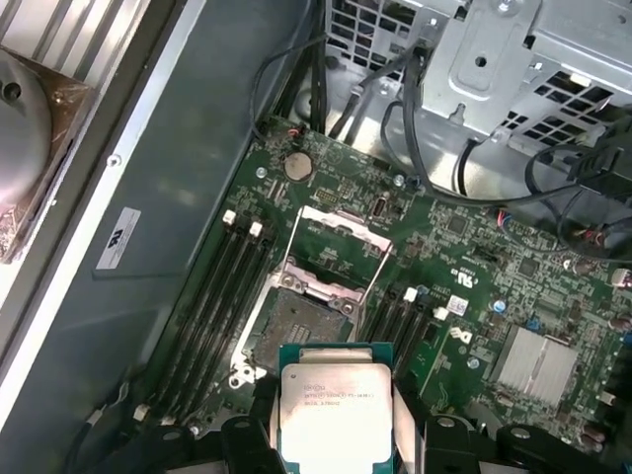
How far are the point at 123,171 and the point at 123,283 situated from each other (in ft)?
0.272

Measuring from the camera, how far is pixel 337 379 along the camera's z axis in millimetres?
154

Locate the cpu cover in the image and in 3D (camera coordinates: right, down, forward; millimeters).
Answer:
(345, 227), at (23, -10, 285)

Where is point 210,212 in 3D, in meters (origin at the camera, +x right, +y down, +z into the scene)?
(-0.073, -0.020, 0.280)

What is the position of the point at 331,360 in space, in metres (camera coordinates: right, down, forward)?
(0.007, 0.048, 0.159)

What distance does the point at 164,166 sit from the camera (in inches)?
7.36

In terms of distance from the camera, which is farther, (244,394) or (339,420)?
(244,394)

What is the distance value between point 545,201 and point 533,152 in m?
0.050

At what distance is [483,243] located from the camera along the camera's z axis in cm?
28.2

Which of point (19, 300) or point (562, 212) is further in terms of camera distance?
point (562, 212)

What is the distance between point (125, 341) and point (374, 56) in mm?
253

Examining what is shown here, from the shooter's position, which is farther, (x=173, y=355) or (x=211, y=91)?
(x=173, y=355)

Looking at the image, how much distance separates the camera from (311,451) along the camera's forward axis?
15.2cm

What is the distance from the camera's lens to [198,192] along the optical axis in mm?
244

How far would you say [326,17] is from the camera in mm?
259

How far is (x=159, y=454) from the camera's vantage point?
0.317ft

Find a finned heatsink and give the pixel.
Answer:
(533, 366)

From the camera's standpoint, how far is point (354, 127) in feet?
0.997

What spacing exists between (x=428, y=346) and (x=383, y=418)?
116mm
